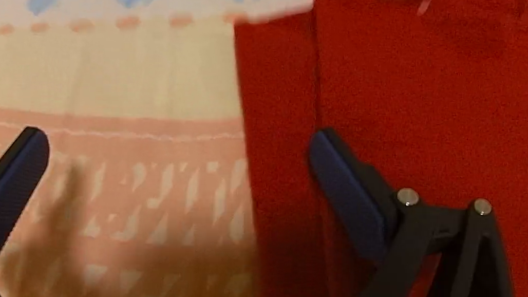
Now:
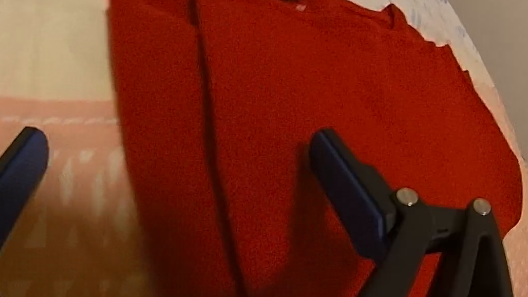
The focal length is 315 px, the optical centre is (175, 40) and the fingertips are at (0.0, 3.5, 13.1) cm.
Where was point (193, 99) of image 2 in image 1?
[311, 110]
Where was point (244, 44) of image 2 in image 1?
[361, 54]
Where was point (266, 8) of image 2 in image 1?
[383, 14]
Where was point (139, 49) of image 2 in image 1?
[262, 68]
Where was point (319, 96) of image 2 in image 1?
[432, 95]
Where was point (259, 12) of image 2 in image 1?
[375, 19]
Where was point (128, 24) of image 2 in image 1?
[252, 46]
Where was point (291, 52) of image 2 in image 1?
[410, 57]
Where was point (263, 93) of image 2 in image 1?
[378, 102]
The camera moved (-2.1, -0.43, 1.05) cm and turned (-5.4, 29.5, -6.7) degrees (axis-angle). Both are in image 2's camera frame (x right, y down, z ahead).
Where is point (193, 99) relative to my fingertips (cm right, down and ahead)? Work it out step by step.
Same point in image 1: (311, 110)
Lens distortion: too large to triangulate
Depth by eye: about 13.1 cm
Right of the camera = (x - centre x) * depth / focal length = (193 - 175) * 13.1 / 315 = 0.7 cm
Down from the camera = (y - centre y) * depth / focal length = (99 - 40) * 13.1 / 315 = 2.5 cm
Offset = (right, down, depth) - fingertips = (0.7, 2.5, 13.1) - (0.0, 3.5, 13.1) = (0.7, -1.0, 0.0) cm
Would the fingertips close on that exact spot? yes
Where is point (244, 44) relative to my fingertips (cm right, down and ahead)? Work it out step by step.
Same point in image 1: (361, 54)
Lens distortion: too large to triangulate
Depth by eye: about 15.5 cm
Right of the camera = (x - centre x) * depth / focal length = (244 - 175) * 15.5 / 315 = 3.4 cm
Down from the camera = (y - centre y) * depth / focal length = (44 - 40) * 15.5 / 315 = 0.2 cm
Offset = (right, down, depth) - fingertips = (3.4, 0.2, 15.5) - (0.0, 3.5, 13.1) = (3.4, -3.3, 2.4) cm
Would the fingertips close on that exact spot? no
